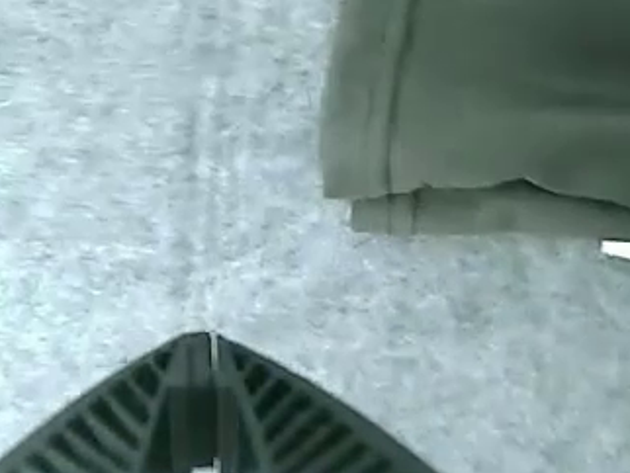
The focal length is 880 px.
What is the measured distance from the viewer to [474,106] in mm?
257

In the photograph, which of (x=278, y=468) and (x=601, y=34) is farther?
(x=601, y=34)

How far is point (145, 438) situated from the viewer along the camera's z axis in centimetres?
10.9

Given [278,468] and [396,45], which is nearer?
[278,468]

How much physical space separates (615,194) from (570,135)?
21mm

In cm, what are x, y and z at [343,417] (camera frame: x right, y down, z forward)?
(0.4, 2.3, 11.3)

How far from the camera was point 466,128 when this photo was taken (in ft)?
0.84

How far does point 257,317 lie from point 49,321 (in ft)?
0.22

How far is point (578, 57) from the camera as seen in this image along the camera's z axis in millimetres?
252

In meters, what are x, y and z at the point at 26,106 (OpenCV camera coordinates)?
(-0.090, -0.040, 0.269)

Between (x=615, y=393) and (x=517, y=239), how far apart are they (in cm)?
5.2

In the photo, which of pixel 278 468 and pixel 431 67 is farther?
pixel 431 67

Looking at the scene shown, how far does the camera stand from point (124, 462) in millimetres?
105

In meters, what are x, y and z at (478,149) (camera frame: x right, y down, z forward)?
(0.047, -0.025, 0.258)

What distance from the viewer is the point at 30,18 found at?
267 mm

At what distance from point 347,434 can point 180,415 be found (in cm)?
2.5

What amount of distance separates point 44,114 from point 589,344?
17.7 cm

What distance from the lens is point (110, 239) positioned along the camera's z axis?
270 millimetres

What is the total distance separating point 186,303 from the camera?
0.27m

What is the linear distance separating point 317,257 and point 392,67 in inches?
2.36

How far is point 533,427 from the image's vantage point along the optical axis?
26.2 centimetres
